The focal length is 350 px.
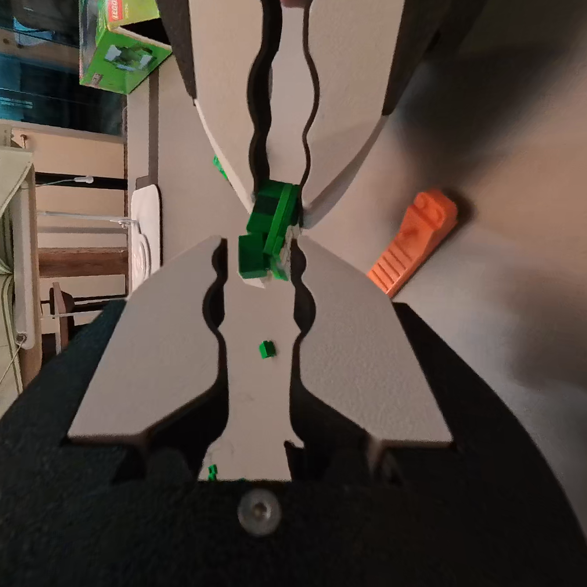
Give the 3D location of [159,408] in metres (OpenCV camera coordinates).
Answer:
(-0.026, 0.021, 0.067)

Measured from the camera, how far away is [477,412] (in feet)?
0.24

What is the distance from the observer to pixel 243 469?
1.034ft

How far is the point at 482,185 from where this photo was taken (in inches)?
5.48

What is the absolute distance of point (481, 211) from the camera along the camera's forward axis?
0.460 feet

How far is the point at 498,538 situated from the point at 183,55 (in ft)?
0.49

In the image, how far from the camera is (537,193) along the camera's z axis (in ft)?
0.41

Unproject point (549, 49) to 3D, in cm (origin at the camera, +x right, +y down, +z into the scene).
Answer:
(8.2, -8.0, 11.8)

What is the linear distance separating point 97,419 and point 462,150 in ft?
0.50

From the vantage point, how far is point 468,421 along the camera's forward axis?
0.237 feet

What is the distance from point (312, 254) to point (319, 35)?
6.7 centimetres

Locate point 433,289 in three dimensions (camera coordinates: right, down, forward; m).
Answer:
(0.058, -0.003, 0.160)

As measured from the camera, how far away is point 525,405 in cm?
13.7

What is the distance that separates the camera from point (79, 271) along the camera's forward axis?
225.9 centimetres

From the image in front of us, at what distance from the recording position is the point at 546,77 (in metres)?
0.12

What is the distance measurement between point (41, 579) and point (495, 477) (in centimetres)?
6.7
